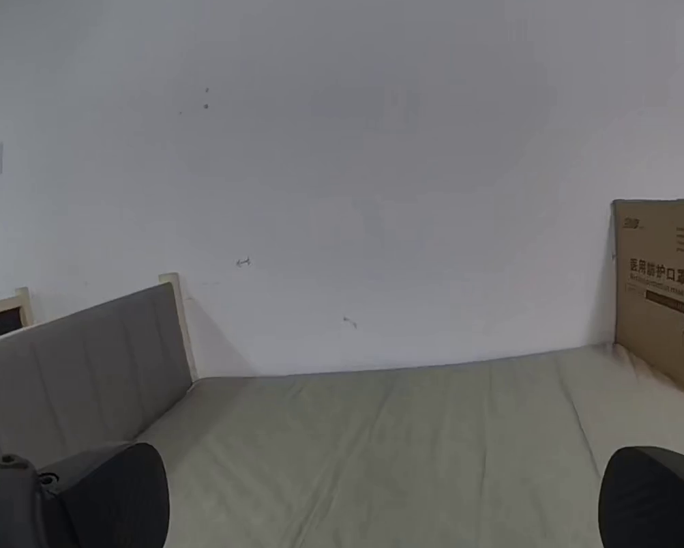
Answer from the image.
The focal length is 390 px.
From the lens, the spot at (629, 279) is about 40.2 in away.
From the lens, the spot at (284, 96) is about 45.9 in away.
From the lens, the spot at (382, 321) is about 48.6 in away.
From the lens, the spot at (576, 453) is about 24.3 in away.
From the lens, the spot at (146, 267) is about 51.7 in away.
